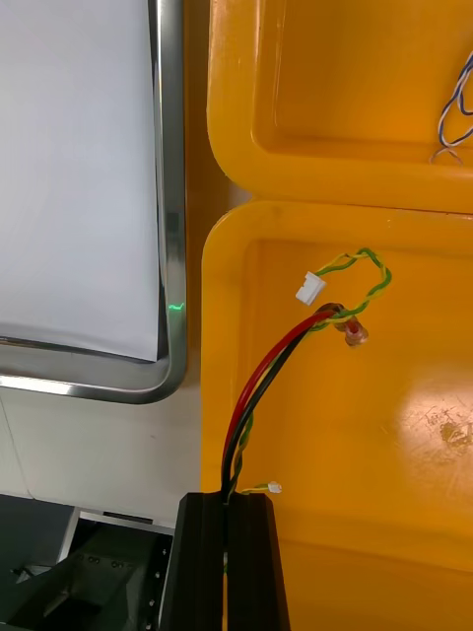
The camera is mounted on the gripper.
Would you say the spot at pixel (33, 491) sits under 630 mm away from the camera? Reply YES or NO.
YES

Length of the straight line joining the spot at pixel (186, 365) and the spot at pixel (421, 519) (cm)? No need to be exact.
About 22 cm, straight-line.

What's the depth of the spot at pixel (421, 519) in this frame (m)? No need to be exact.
Around 0.29 m.

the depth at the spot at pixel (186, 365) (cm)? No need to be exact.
Roughly 22 cm.

